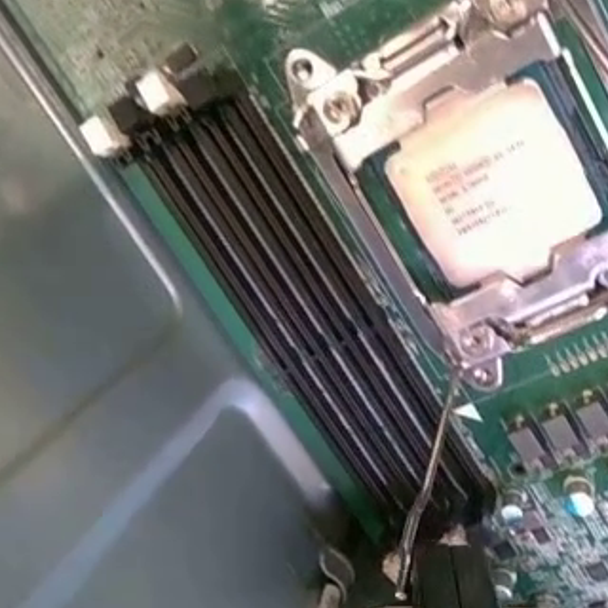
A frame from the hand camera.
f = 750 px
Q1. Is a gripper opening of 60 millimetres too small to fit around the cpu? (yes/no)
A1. no

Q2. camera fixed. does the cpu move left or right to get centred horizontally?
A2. left

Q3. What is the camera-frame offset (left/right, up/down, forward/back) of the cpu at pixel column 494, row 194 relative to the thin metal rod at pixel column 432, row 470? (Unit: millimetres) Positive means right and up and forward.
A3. [+13, +74, -40]

